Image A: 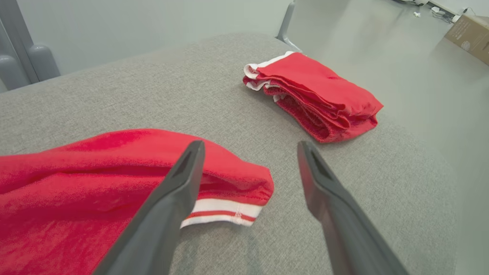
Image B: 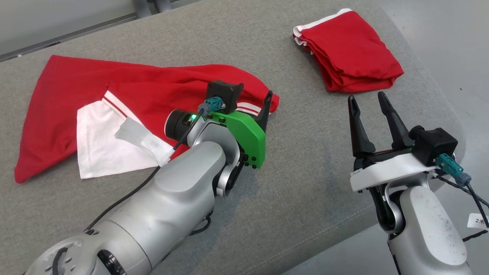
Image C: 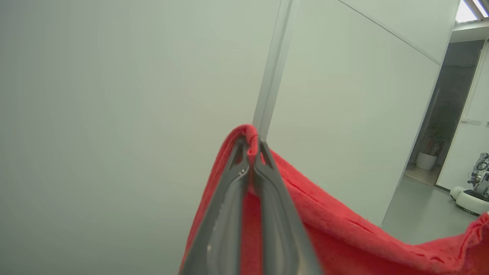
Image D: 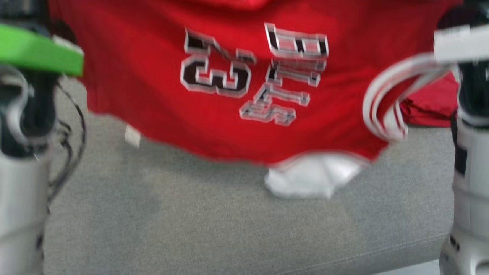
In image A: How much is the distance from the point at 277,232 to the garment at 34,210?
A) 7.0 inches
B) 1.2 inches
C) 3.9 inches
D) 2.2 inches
A

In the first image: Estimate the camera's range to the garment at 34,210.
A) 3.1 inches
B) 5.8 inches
B

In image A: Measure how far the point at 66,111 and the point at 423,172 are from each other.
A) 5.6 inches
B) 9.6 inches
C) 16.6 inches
C

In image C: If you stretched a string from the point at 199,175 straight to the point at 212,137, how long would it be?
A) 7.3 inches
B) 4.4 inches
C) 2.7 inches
B

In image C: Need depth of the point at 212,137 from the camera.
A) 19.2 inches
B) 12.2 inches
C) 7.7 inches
A

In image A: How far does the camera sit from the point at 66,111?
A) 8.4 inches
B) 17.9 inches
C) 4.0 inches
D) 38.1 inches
A

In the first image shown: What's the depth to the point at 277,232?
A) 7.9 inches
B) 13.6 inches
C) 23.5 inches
A

